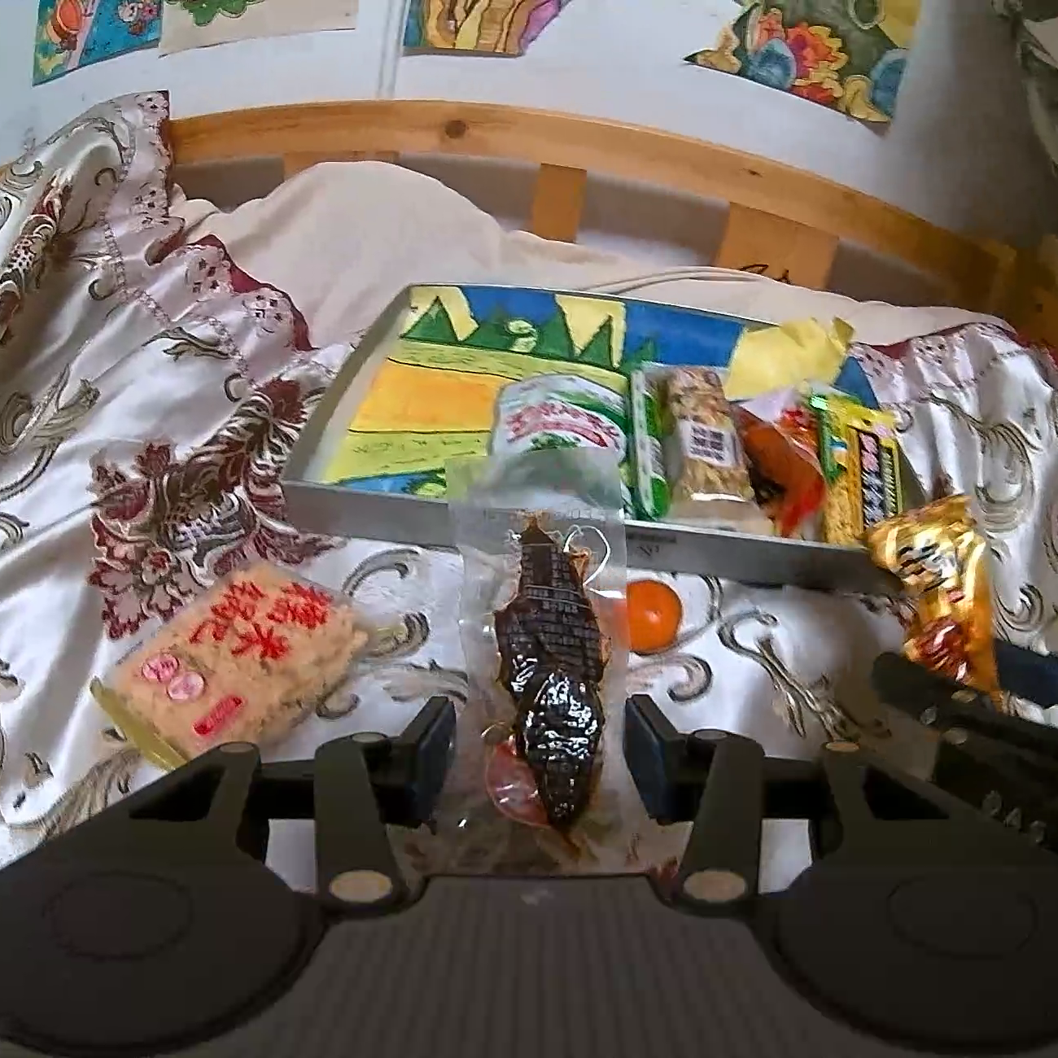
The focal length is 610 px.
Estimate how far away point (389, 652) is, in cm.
25.0
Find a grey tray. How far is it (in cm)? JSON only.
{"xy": [340, 424], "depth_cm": 34.7}
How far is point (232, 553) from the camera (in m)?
0.278
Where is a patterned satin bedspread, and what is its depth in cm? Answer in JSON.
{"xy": [47, 424], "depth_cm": 25.8}
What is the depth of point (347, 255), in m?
0.448
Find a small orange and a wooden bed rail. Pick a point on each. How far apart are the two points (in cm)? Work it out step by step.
Small orange: at (653, 614), depth ≈ 26.2 cm
Wooden bed rail: at (616, 150), depth ≈ 46.3 cm
Gap in the image plane ≈ 40.9 cm
Depth gap = 46.3 - 26.2 = 20.1 cm
Distance = √(gap in the image plane² + depth gap²) = √(40.9² + 20.1²) = 45.6 cm
